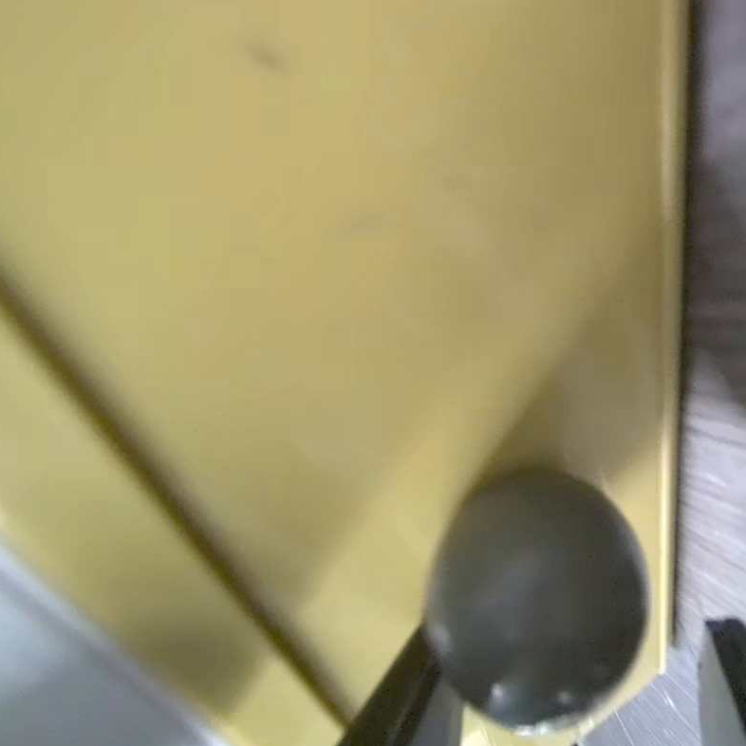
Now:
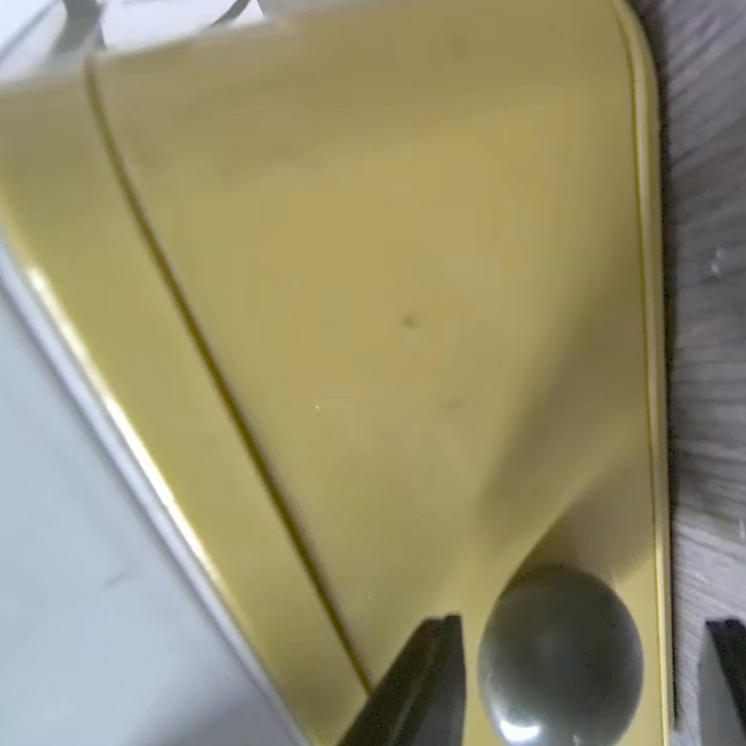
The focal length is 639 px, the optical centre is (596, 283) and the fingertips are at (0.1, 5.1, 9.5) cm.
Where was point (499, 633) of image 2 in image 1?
[459, 550]
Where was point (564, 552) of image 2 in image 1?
[543, 451]
